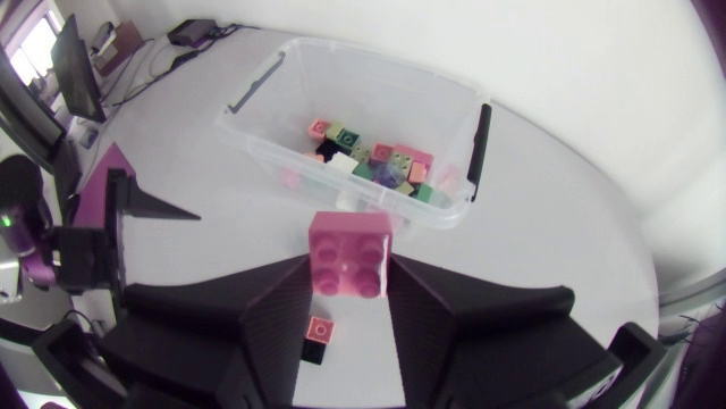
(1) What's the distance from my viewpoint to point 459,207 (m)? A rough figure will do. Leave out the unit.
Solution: 0.20
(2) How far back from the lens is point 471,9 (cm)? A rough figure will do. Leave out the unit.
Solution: 35
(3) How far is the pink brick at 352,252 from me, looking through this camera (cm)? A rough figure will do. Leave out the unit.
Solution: 9
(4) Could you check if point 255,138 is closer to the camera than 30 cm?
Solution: Yes
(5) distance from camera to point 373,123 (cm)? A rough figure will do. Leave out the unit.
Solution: 39
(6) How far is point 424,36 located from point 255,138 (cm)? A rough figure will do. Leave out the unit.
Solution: 43
